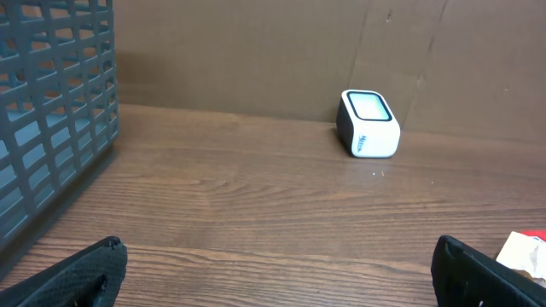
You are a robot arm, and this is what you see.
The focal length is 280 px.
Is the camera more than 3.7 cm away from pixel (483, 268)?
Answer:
yes
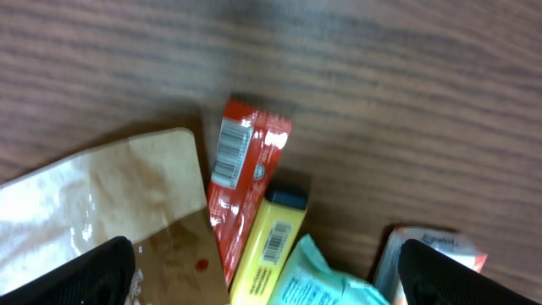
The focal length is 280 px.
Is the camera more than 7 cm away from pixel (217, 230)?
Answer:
yes
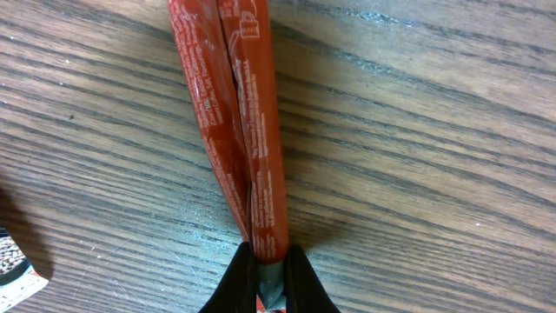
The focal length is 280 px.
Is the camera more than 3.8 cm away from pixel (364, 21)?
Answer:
yes
